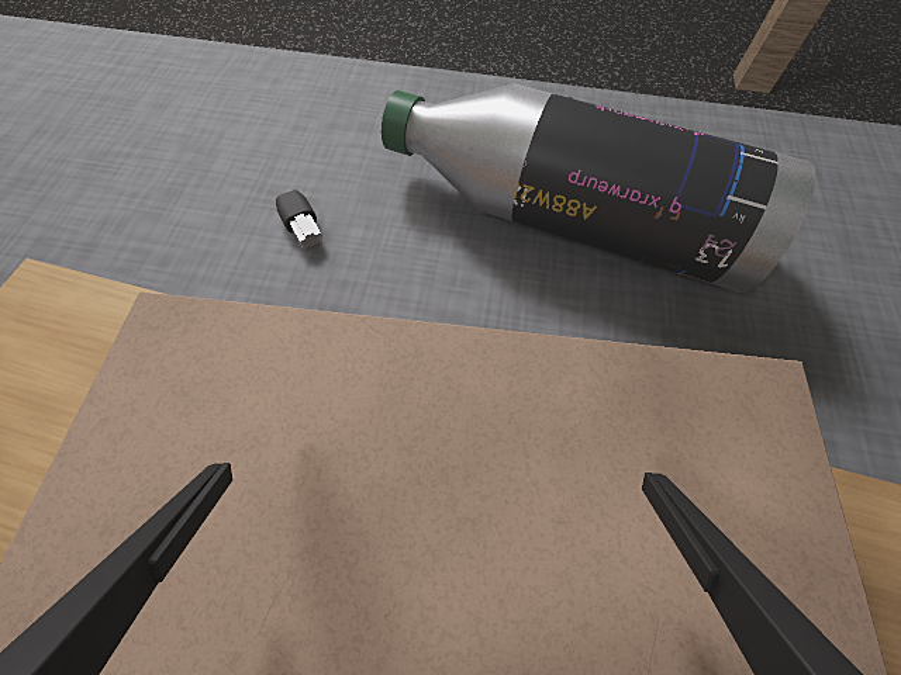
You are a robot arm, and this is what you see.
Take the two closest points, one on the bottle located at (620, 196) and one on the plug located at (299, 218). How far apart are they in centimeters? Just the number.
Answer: 5
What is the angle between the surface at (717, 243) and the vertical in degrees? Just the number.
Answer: 19
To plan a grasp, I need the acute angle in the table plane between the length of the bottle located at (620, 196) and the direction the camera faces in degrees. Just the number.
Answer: 70
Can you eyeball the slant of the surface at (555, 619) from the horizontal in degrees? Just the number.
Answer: 0
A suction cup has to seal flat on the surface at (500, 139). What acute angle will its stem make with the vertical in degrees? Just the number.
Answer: 41
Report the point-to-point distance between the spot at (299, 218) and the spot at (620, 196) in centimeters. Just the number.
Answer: 16
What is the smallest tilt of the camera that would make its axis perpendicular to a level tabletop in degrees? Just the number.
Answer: 28
